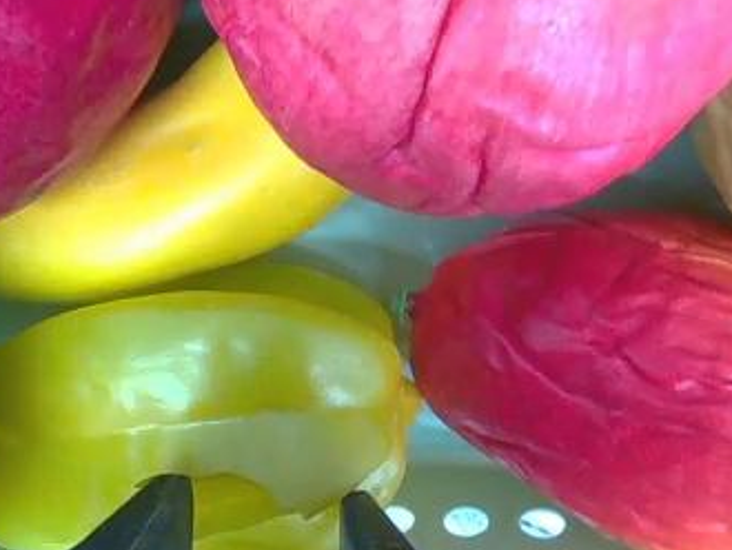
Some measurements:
From the hand's current position, the apple @ column 464, row 34 is to the right.
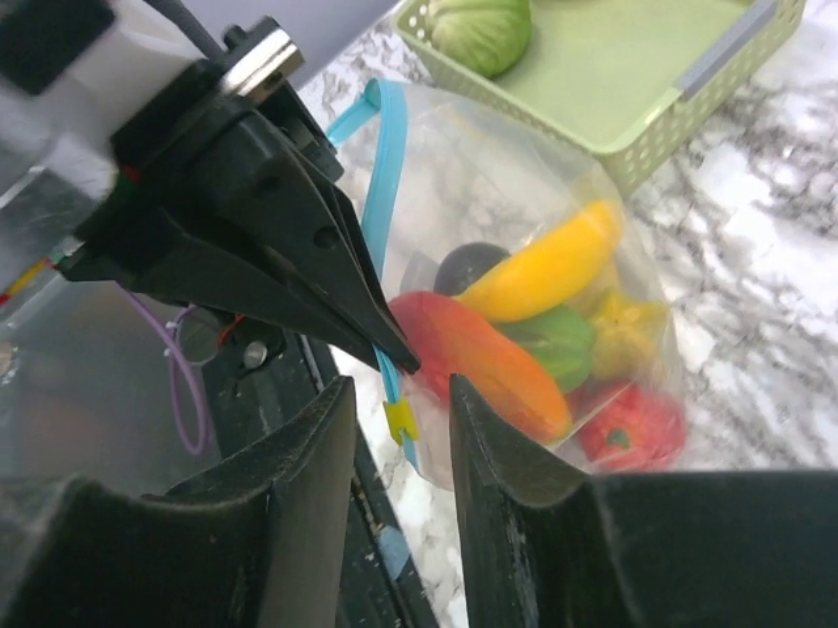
From the hand's current position, the food @ column 481, row 33 is to the right.
